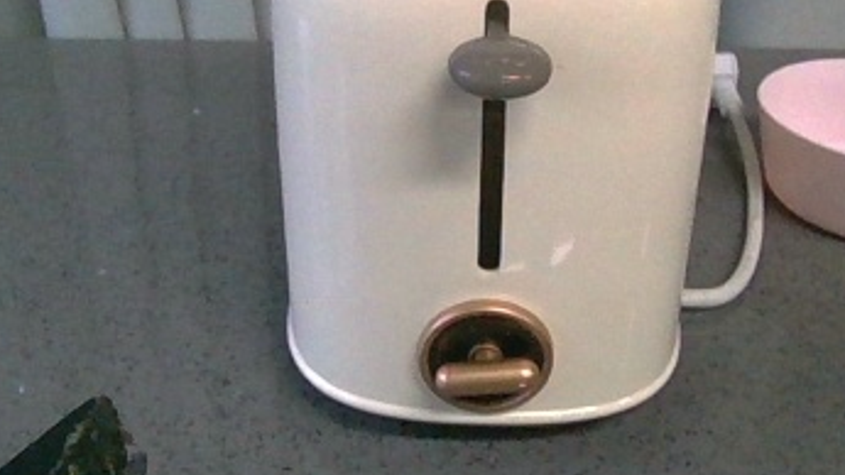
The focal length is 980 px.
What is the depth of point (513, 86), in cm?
22.0
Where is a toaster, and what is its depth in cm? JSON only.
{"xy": [493, 55], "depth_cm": 22.2}
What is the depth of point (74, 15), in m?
0.634
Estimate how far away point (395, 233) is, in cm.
26.7
